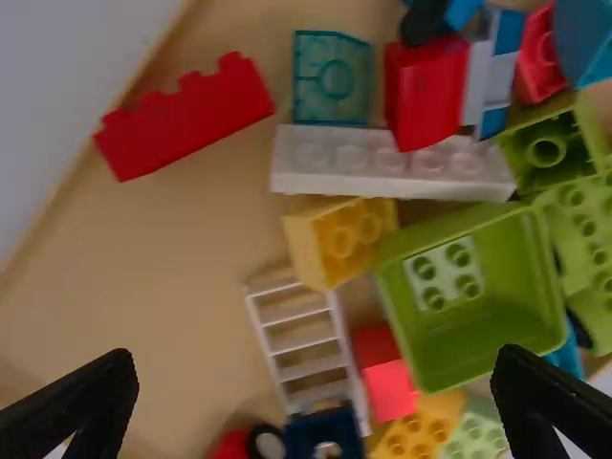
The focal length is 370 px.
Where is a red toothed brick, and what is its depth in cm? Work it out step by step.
Pixel: (186, 120)
Edge pixels: (103, 155), (262, 78)
Apparent size = sqrt((262 - 103)^2 + (155 - 78)^2) = 177 px
Actual size: about 6.6 cm
Distance from the camera = focal length * actual size / apparent size = 370 * 6.6 / 177 = 13.8 cm
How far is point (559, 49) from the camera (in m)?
0.14
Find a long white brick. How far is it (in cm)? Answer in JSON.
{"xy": [392, 164], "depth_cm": 14.8}
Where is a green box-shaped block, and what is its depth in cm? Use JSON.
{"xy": [477, 295], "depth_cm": 16.7}
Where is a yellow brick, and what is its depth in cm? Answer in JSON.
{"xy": [334, 243], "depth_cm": 15.1}
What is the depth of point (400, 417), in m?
0.17
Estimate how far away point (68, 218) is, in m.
0.17
